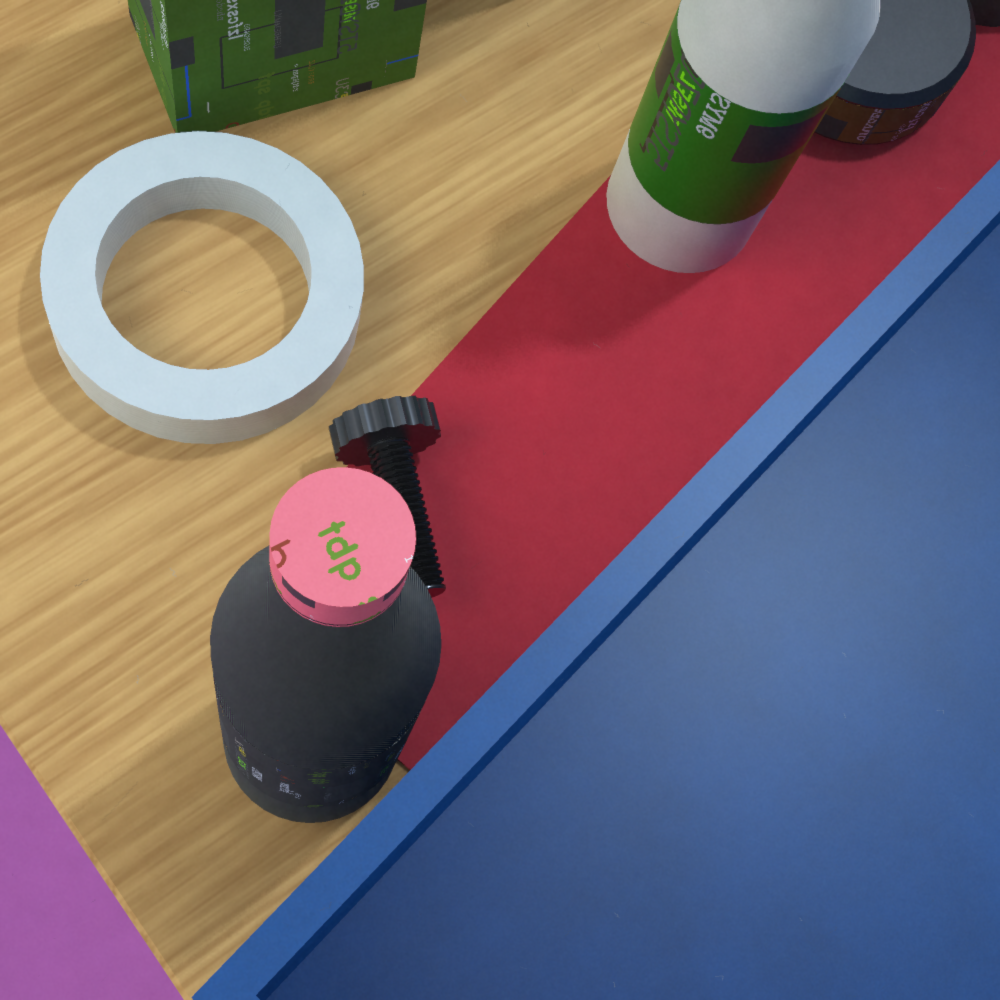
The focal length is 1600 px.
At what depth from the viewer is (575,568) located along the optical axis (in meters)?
0.579

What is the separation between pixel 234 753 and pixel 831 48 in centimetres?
27.9

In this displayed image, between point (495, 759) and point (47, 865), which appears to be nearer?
point (495, 759)

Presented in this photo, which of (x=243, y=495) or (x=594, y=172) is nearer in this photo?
(x=243, y=495)

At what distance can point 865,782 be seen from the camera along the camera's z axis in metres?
0.566

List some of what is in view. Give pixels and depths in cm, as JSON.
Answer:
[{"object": "bolt", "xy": [390, 458], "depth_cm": 55.6}]

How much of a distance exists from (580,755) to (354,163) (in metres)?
0.243

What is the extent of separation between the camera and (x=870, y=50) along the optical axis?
2.052 ft

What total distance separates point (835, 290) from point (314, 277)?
0.205 metres

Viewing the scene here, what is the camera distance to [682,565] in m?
0.582

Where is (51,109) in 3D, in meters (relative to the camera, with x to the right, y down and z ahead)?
(-0.171, -0.148, 0.610)

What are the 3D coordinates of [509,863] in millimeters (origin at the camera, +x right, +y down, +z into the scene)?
(3, 122, 540)

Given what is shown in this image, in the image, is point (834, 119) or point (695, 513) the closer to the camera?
point (695, 513)

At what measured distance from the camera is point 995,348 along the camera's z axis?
628mm

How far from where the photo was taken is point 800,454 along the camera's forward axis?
602 mm

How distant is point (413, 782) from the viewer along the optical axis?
1.237 feet

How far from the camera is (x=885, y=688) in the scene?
1.895 feet

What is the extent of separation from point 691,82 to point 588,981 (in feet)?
0.974
